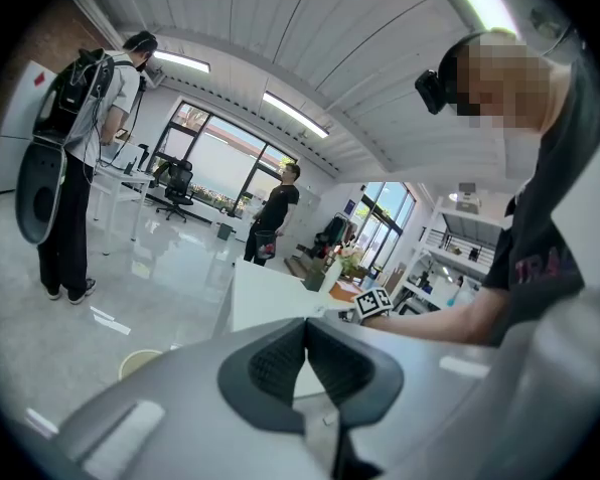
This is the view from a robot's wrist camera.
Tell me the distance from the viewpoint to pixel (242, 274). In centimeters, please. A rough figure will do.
Looks like 58 cm.

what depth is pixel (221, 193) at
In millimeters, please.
Maybe 3555 mm.

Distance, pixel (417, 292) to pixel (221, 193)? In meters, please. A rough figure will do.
Looks like 4.24 m.

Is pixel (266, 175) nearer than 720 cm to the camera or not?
yes

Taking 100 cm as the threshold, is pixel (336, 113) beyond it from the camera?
yes

